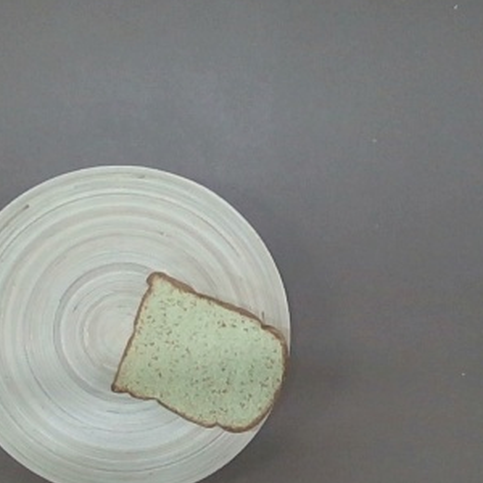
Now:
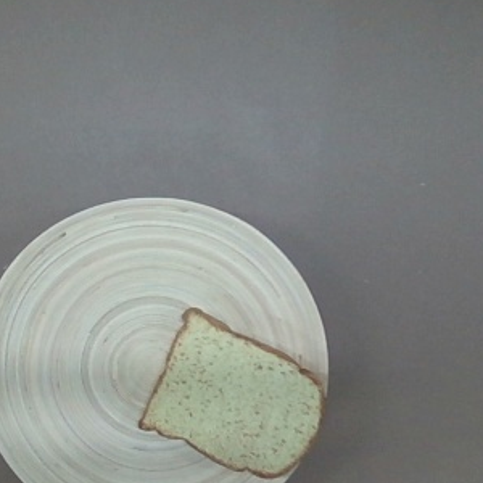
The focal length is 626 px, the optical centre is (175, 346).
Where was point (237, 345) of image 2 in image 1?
[200, 305]
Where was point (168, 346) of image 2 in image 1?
[135, 311]
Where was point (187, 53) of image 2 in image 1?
[138, 24]
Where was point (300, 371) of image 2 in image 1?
[262, 326]
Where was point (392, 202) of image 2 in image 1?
[345, 159]
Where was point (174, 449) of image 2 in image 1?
[147, 410]
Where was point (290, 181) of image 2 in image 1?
[245, 143]
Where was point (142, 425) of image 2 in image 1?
[115, 388]
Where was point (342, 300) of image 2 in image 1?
[302, 257]
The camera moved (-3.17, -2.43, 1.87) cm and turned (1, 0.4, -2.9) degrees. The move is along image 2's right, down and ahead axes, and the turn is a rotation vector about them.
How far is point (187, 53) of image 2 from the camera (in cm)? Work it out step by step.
Match in image 1: (138, 24)
Lens distortion: small
With the camera's turn undone = (138, 24) rotated by (-1, -0.4, 2.9) degrees = (150, 36)
Shift in x = 150 − 187 = -37 px
Pixels from centre = 150 − 175 = -25 px
Depth = (focal length × move right − pixels from centre × move ahead) ÷ shift = (626 × (-3.17) − (-25) × 1.87) ÷ (-37) = (-1984.42 − (-46.75)) ÷ (-37) = -1937.67 ÷ (-37) = 52.4 cm
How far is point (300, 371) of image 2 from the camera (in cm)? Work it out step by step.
Match in image 1: (262, 326)
Lens distortion: small
With the camera's turn undone = (262, 326) rotated by (-1, -0.4, 2.9) degrees = (258, 341)
Shift in x = 258 − 300 = -42 px
Pixels from centre = 258 − 175 = 83 px
Depth = (focal length × move right − pixels from centre × move ahead) ÷ shift = (626 × (-3.17) − 83 × 1.87) ÷ (-42) = (-1984.42 − 155.21) ÷ (-42) = -2139.63 ÷ (-42) = 50.9 cm
